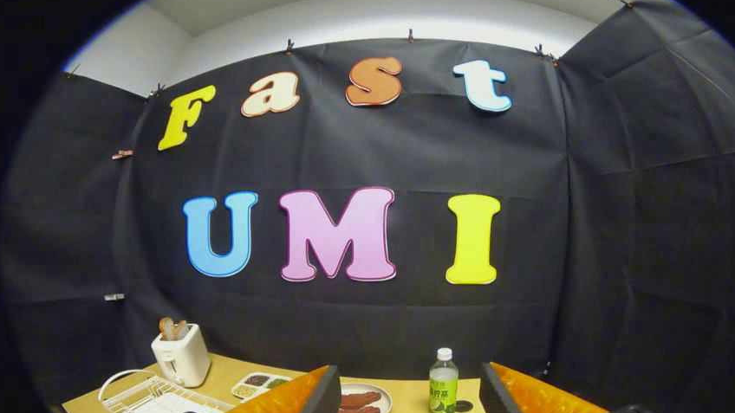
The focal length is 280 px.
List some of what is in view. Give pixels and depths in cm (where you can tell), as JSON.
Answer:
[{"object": "rack", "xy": [151, 404]}, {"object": "bottle", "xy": [443, 384], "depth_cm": 41.9}]

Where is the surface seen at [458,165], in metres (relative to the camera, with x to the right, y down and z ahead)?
(0.262, -0.146, 0.807)

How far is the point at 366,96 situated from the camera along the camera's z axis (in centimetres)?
87.2

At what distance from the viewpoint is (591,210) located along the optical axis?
0.66m

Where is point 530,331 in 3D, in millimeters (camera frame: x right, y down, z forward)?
(509, 437, 699)

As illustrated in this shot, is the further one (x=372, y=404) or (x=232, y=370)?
(x=232, y=370)

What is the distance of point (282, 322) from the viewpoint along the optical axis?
2.531 ft

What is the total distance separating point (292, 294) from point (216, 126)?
0.75 meters

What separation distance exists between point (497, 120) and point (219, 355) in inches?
51.65

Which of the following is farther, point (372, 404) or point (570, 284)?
point (570, 284)

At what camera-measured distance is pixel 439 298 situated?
2.436ft

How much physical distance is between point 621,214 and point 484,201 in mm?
415

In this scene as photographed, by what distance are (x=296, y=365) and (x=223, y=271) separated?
0.42m

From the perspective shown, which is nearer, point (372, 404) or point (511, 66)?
point (372, 404)

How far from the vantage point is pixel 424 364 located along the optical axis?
70.5 centimetres

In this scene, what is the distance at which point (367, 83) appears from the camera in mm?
881

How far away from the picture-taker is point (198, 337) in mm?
658

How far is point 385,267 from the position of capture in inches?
30.35
